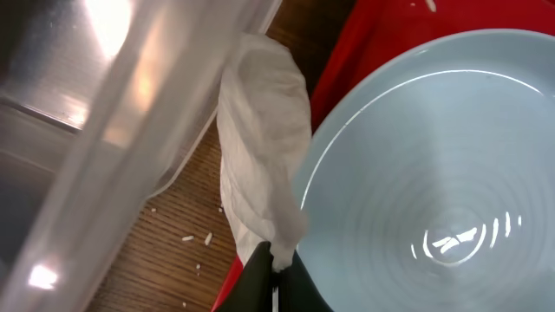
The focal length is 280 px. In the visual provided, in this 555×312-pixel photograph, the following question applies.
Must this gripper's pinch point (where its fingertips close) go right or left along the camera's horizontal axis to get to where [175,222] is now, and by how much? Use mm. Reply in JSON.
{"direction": "left", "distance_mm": 48}

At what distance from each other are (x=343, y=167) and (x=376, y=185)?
0.066 ft

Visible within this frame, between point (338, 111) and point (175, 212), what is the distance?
0.09 m

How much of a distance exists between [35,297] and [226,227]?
92mm

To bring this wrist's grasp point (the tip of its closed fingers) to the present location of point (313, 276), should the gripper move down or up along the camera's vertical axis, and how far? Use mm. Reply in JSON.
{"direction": "down", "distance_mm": 26}

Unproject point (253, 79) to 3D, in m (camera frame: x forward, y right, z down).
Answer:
(0.112, -0.010, -0.031)

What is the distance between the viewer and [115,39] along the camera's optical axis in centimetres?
11.7

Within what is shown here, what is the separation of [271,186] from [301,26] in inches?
2.92

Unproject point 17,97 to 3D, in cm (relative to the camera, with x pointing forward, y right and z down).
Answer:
(11.5, -10.8, -2.5)

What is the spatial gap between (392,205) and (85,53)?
6.18 inches

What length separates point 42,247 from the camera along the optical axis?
0.411 ft

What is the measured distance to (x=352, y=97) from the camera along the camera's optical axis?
0.13 metres

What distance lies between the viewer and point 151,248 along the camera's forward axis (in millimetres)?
133

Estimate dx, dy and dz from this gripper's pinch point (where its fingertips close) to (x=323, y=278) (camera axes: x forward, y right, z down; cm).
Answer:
(4.8, 2.4, 2.8)

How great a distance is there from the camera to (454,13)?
0.425 ft

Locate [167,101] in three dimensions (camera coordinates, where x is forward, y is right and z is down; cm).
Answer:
(12.3, -4.8, -2.4)

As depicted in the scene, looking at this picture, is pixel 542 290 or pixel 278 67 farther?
pixel 542 290

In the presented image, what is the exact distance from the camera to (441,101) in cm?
13.7

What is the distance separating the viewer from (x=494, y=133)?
0.14m

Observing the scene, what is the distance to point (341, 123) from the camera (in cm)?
13.1

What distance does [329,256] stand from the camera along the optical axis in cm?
14.2

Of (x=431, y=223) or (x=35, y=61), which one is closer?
(x=35, y=61)

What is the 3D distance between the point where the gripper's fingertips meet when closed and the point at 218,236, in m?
0.05

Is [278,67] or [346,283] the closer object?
[278,67]

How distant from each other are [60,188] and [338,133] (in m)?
0.13
